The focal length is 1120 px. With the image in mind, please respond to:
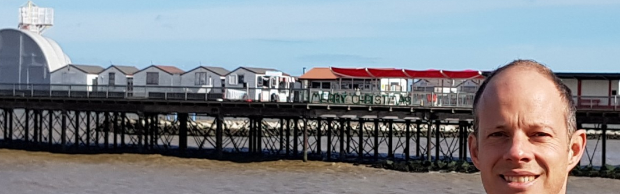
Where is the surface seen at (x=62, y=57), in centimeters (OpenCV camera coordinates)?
(-1628, -260, 7453)

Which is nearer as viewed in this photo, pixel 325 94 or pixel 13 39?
pixel 325 94

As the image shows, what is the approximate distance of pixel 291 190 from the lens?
3840 cm

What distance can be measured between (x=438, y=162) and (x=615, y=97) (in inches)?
322

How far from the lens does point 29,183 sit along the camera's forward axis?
39.0 meters

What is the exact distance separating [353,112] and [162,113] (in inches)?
386

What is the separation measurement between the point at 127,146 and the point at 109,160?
7002mm

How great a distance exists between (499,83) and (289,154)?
173 feet

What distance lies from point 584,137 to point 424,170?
150 feet

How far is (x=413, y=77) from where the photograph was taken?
210ft

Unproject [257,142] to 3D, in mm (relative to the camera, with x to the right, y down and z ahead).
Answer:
(-3353, 2879, 71247)

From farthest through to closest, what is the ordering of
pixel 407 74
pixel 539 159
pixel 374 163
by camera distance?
1. pixel 407 74
2. pixel 374 163
3. pixel 539 159

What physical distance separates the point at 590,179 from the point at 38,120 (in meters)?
37.3

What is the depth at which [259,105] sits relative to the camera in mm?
53148

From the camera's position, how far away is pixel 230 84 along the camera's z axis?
70444 mm

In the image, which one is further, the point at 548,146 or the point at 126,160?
the point at 126,160

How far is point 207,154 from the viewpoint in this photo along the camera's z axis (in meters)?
54.6

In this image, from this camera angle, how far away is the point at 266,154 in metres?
55.9

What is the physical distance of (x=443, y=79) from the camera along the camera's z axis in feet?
211

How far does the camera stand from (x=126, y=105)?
56.7 meters

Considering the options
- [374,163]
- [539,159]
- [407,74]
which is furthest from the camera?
[407,74]

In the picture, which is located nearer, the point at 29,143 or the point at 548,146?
the point at 548,146

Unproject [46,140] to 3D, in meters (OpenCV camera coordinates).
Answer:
(-18.54, 3.08, 79.64)
